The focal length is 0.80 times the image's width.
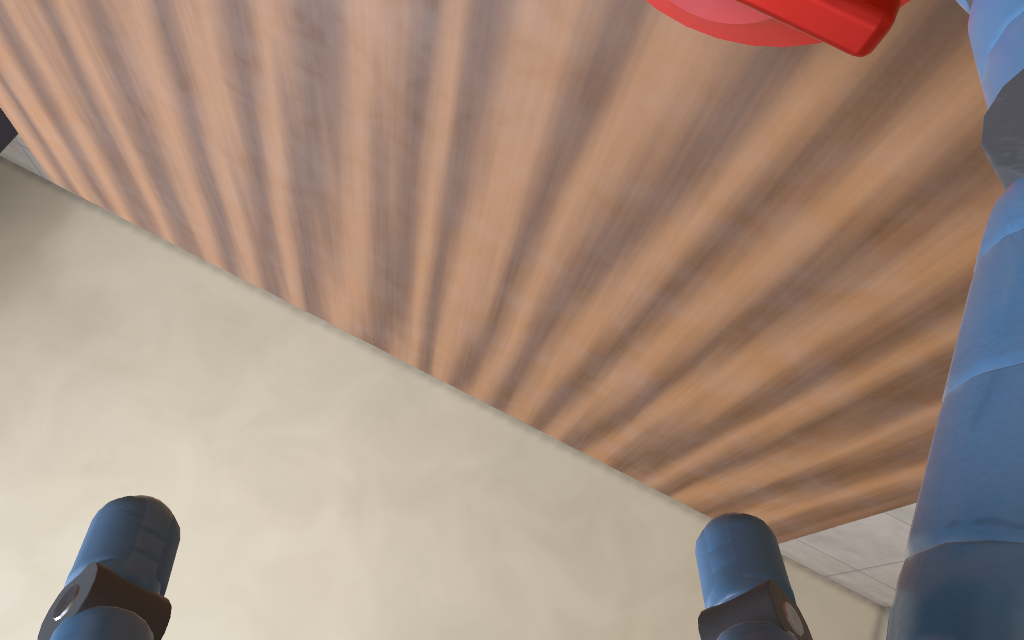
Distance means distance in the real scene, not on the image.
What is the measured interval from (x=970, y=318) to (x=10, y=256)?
13.030 feet

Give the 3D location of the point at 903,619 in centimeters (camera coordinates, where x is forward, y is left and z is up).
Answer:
(6.1, -2.9, -2.2)

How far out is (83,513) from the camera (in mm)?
3084

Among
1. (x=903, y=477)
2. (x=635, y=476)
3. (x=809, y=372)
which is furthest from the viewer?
(x=635, y=476)

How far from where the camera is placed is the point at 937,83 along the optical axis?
0.302 metres

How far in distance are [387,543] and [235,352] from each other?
100.5 centimetres

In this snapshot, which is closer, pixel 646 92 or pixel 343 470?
pixel 646 92

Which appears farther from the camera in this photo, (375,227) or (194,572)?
(194,572)

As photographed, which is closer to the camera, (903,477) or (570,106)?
(570,106)

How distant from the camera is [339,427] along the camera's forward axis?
334.1 centimetres

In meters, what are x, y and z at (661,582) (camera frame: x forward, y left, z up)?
(3.287, -0.596, -1.047)

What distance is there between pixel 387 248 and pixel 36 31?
29.2 cm

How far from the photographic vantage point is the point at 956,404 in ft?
0.222

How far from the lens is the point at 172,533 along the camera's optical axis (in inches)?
8.14

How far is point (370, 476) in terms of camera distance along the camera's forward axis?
10.775ft

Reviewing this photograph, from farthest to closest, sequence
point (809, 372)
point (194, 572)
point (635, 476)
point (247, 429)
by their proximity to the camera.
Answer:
point (247, 429), point (194, 572), point (635, 476), point (809, 372)

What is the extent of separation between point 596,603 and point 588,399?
2729 mm

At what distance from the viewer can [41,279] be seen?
3.401 m

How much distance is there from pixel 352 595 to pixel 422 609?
26.9cm

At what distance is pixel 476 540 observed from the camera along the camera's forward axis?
324.8 cm

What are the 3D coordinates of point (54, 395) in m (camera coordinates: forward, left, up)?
(3.232, 1.795, -0.296)

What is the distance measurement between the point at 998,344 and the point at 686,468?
70.2cm

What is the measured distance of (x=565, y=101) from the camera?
401 mm
